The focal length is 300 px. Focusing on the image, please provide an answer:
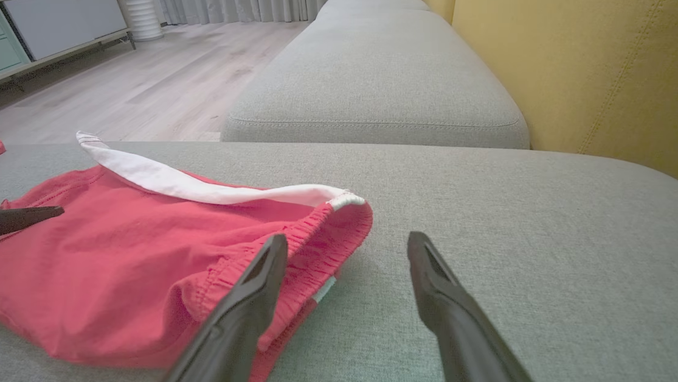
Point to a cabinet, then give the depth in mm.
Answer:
(14, 36), 1673 mm

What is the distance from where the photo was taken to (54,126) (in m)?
1.410

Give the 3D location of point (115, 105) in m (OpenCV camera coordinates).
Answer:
(-1.151, -0.437, 1.566)

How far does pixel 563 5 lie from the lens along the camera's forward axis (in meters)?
0.497

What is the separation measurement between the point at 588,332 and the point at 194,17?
4258 mm

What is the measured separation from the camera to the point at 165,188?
248 mm

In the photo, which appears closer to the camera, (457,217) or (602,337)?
(602,337)

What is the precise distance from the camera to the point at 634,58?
1.234 ft

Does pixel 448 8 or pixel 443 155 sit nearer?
pixel 443 155

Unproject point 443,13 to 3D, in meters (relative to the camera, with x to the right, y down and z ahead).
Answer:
(0.473, -0.799, 1.405)

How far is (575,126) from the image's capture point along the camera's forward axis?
0.461 metres

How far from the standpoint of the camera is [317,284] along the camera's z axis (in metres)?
0.151

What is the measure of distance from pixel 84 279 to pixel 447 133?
0.478 metres

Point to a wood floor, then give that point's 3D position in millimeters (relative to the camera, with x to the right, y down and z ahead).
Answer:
[135, 90], at (-1152, -568, 1739)

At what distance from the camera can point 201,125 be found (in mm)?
1334

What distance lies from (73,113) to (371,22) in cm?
155.7

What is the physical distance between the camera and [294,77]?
0.614 metres

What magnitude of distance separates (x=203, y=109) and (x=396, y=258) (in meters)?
1.501

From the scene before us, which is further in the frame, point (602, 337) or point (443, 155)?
point (443, 155)
